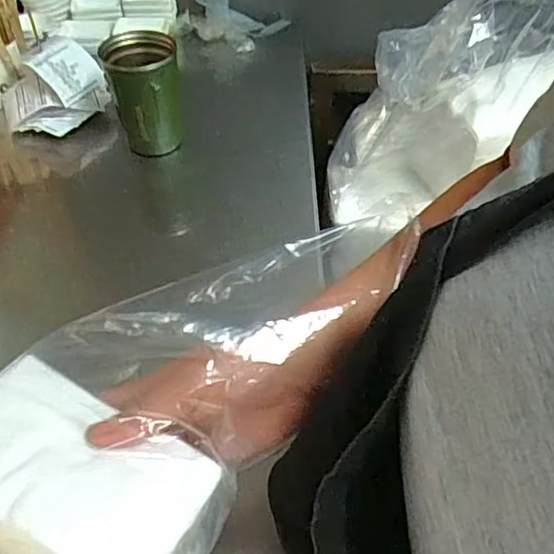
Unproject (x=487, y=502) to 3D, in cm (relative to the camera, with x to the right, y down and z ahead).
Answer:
(6.7, 7.2, 18.0)

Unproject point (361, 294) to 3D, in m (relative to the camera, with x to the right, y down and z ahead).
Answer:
(0.049, 0.010, 0.329)

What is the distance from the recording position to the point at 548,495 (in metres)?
0.164

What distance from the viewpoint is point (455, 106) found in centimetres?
72.0

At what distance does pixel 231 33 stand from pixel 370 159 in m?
0.299

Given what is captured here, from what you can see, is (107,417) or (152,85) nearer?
(107,417)

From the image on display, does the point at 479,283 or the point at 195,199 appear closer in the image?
the point at 479,283

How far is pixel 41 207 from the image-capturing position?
28.10 inches

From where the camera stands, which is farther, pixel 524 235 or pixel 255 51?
pixel 255 51

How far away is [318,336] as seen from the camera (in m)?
0.302

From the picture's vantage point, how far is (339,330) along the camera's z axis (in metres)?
0.309

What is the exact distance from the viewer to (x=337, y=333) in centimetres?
30.9

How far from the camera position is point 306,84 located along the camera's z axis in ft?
3.220

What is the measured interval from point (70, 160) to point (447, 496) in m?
0.719

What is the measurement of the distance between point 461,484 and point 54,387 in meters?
0.219

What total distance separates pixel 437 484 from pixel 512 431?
0.036 metres

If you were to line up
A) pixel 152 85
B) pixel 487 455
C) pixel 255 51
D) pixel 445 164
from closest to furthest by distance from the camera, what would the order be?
pixel 487 455 < pixel 152 85 < pixel 445 164 < pixel 255 51

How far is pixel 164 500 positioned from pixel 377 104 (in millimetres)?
774

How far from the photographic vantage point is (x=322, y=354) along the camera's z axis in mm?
309

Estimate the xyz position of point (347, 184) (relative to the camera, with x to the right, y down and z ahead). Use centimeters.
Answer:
(10.5, -13.7, 84.3)

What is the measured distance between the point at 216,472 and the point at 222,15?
0.778 metres

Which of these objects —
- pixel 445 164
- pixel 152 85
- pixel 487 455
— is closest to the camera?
pixel 487 455

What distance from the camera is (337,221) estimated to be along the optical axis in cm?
83.5
